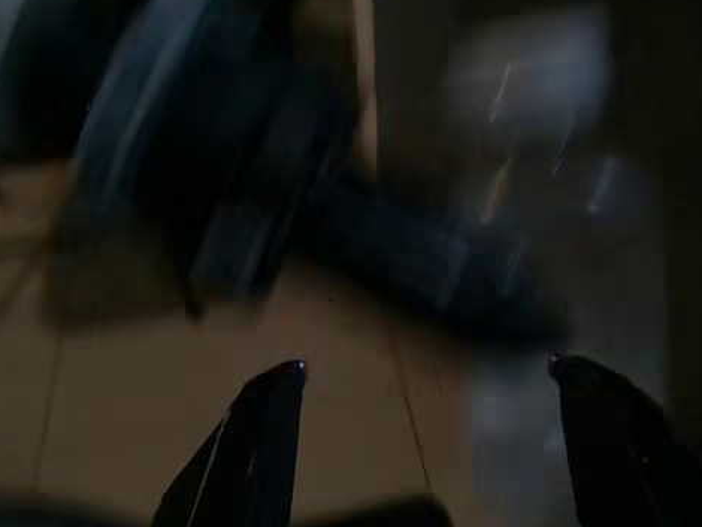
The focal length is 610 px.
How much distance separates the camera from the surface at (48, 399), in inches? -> Approximately 37.9in
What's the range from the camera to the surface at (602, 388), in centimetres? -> Approximately 9.4cm
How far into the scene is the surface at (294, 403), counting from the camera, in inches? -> Approximately 4.1in
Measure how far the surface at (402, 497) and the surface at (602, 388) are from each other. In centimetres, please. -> Approximately 81.7cm
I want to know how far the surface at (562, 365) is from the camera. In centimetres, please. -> Approximately 10.0cm
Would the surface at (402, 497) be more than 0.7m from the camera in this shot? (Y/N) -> Y
